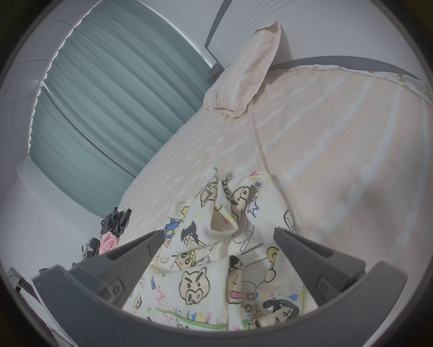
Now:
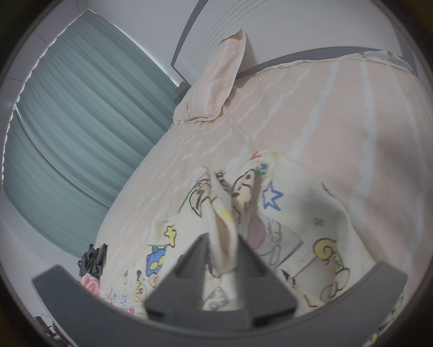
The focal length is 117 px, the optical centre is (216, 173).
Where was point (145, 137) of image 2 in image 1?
[175, 115]
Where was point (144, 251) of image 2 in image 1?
[163, 221]
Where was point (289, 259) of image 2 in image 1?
[251, 251]
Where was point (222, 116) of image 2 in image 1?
[246, 114]
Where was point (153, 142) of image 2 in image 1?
[183, 121]
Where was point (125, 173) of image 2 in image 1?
[154, 147]
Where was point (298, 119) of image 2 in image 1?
[306, 142]
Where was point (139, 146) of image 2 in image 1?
[169, 123]
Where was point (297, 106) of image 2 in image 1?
[311, 126]
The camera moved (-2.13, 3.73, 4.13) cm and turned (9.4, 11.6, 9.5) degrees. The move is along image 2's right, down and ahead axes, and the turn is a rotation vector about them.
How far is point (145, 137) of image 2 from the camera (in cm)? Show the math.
In image 1: (175, 115)
Lens distortion: too large to triangulate
Estimated depth ≈ 123.3 cm
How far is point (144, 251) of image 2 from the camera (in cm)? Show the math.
In image 1: (163, 221)
Lens distortion: too large to triangulate
Estimated depth ≈ 17.3 cm
